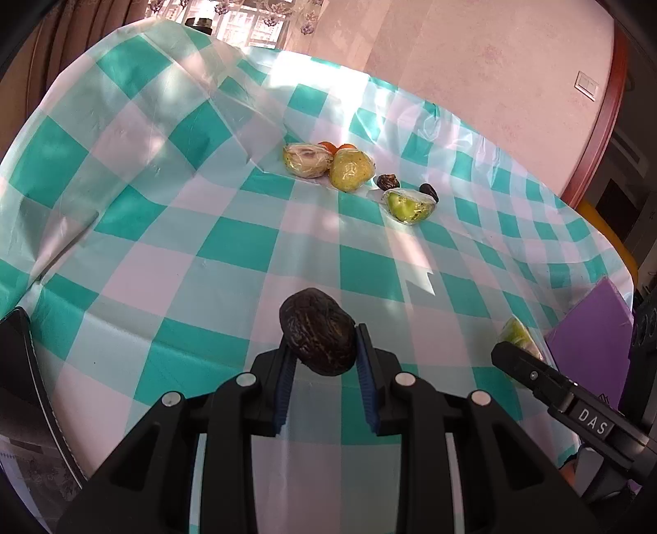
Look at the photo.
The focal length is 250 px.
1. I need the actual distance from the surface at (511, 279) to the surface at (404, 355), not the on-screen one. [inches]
10.7 in
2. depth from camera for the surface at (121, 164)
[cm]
14.5 cm
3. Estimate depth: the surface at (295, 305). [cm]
10.1 cm
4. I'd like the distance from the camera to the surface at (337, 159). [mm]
302 mm
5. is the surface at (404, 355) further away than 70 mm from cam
yes
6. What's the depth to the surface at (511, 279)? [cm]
30.7 cm
